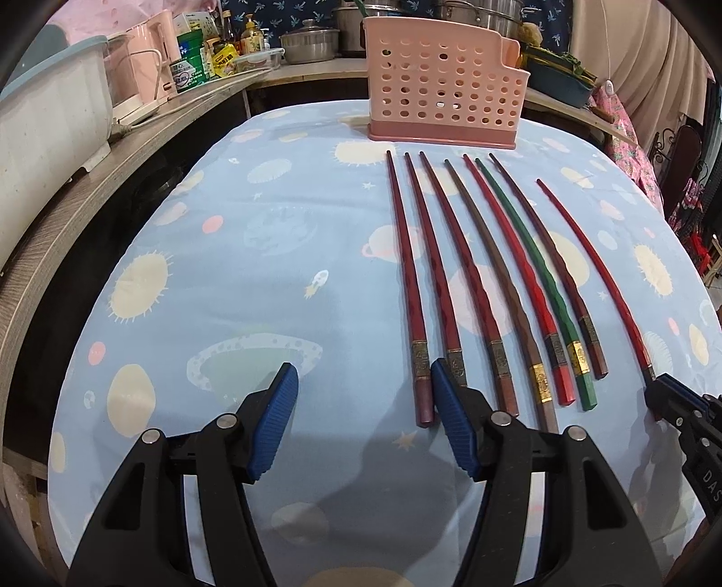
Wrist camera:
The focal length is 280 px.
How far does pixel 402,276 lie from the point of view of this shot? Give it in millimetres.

Pixel 402,276 sits about 157 mm away.

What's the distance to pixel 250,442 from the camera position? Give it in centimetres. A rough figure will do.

Estimated at 7 cm.

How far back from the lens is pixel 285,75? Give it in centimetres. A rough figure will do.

Its depth is about 48 cm.

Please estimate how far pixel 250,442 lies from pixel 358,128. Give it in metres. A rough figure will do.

Straight line: 0.34 m.

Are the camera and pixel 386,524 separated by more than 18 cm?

No.

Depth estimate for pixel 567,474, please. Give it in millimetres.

That's 46 mm.

